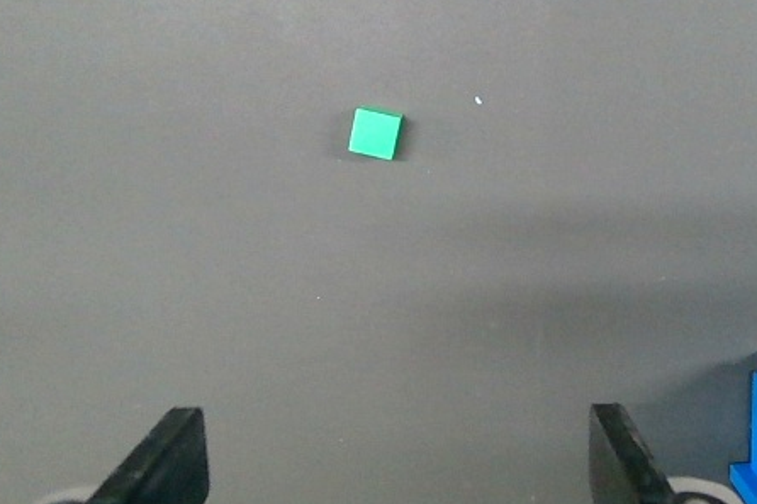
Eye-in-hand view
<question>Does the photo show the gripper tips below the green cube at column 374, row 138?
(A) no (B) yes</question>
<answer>B</answer>
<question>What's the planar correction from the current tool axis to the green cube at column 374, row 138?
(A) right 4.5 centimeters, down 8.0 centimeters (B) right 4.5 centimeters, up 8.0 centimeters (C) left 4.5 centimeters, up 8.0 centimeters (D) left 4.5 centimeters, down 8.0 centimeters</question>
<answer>C</answer>
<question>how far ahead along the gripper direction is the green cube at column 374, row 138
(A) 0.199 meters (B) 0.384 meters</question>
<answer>B</answer>
